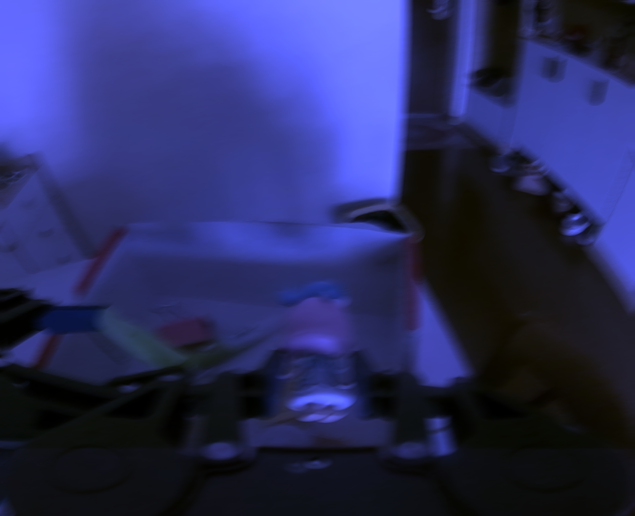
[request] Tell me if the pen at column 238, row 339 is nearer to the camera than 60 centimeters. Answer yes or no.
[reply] yes
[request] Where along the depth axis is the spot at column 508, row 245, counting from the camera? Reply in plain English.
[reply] The spot at column 508, row 245 sits about 140 centimeters away.
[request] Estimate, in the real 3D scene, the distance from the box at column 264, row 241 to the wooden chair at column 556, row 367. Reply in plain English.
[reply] I get 31 centimeters.
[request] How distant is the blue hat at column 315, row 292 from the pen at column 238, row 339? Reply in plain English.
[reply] About 14 centimeters, straight-line.
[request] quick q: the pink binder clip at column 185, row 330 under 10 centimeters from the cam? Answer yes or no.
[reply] no
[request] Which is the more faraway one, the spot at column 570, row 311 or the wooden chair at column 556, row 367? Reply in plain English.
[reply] Farther: the spot at column 570, row 311
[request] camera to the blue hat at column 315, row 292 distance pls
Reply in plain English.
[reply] Estimated at 17 centimeters.
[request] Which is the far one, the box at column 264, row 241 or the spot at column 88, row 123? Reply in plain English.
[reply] Looks like the spot at column 88, row 123.
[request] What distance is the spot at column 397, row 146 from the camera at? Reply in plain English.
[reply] Estimated at 106 centimeters.
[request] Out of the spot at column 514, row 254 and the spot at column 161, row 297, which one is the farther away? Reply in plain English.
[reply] That's the spot at column 514, row 254.
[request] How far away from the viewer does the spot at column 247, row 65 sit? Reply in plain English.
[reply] It's 79 centimeters away.
